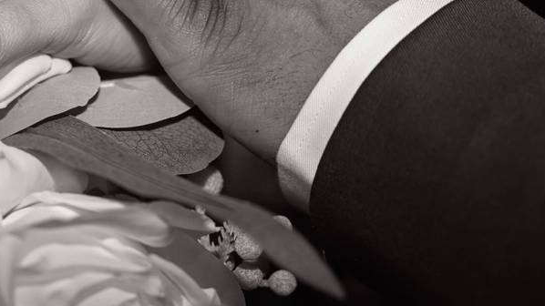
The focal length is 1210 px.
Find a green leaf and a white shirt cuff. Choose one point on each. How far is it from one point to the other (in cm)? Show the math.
Green leaf: at (179, 190), depth ≈ 29.0 cm
White shirt cuff: at (350, 82), depth ≈ 35.9 cm
Offset across the image ≈ 5.6 cm
Depth offset = 35.9 - 29.0 = 6.9 cm
Straight-line distance = √(offset across the image² + depth offset²) = √(5.6² + 6.9²) = 8.9 cm
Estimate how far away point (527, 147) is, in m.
0.32
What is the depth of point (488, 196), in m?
0.32
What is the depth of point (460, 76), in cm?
34.2
